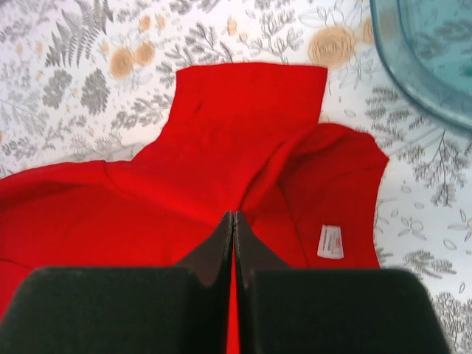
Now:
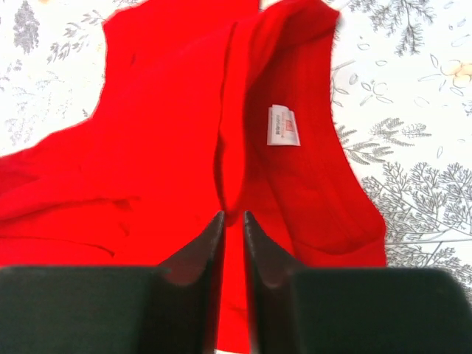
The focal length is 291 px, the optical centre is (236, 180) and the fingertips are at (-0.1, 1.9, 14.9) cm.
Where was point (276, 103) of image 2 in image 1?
[330, 224]
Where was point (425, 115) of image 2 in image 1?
[452, 256]
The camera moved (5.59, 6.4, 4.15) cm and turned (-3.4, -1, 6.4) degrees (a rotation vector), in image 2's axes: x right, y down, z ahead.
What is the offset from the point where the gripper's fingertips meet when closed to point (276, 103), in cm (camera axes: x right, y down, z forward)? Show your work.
Same point in image 1: (330, 224)
Lens distortion: small
Without the rotation = (330, 224) rotated by (3.4, 1, -6.4) degrees = (338, 196)
Parallax in y = 196 - 103 = 93 px
Pixels from centre = 196 - 180 = 16 px
Depth = (focal length · move down - pixels from centre · move ahead) / parallax = (291 · 6.4 - 16 · 4.15) / 93 = (1862.4 - 66.4) / 93 = 1796 / 93 = 19.3 cm
Right of the camera = (x - centre x) · depth / focal length = (276 - 236) · 19.3 / 291 = 2.7 cm
Down from the camera = (y - centre y) · depth / focal length = (103 - 180) · 19.3 / 291 = -5.1 cm
Offset = (right, down, depth) - fingertips = (2.7, -5.1, 19.3) - (-0.1, 1.9, 14.9) = (2.8, -7.0, 4.4) cm
If I closed now, would that point be between the fingertips? no
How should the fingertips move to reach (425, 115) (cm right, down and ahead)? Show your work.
Same point in image 1: (452, 256)
Lens distortion: small
Without the rotation = (452, 256) rotated by (3.4, 1, -6.4) degrees = (464, 214)
Parallax in y = 214 - 115 = 99 px
Pixels from centre = 214 - 180 = 34 px
Depth = (focal length · move down - pixels from centre · move ahead) / parallax = (291 · 6.4 - 34 · 4.15) / 99 = (1862.4 - 141.1) / 99 = 1721.3 / 99 = 17.4 cm
Right of the camera ≈ 11.5 cm
Down from the camera ≈ -3.9 cm
Offset = (right, down, depth) - fingertips = (11.5, -3.9, 17.4) - (-0.1, 1.9, 14.9) = (11.6, -5.8, 2.5) cm
If I closed now, would that point be between the fingertips? no
